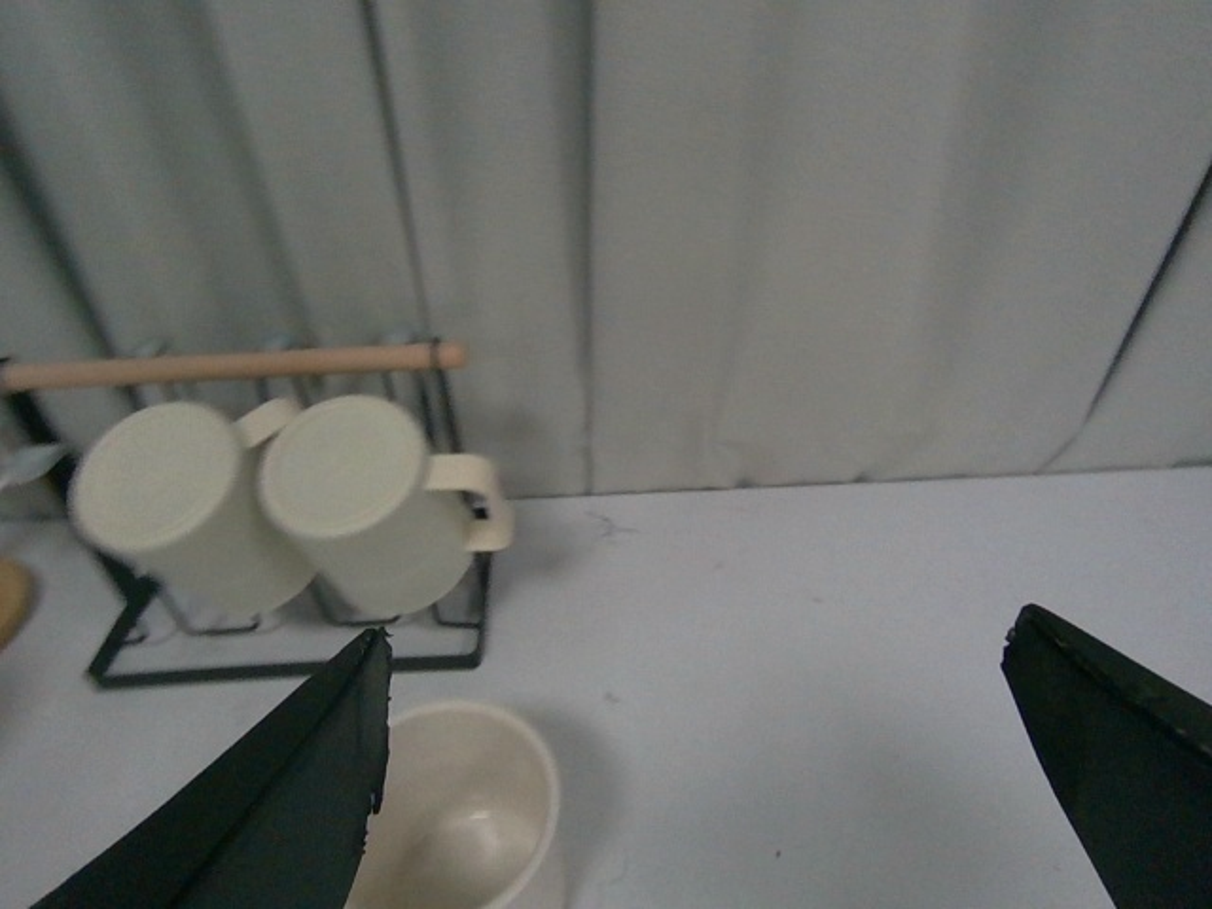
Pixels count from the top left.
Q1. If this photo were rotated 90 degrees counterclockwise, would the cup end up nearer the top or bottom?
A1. bottom

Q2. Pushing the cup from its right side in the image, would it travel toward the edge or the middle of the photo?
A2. the edge

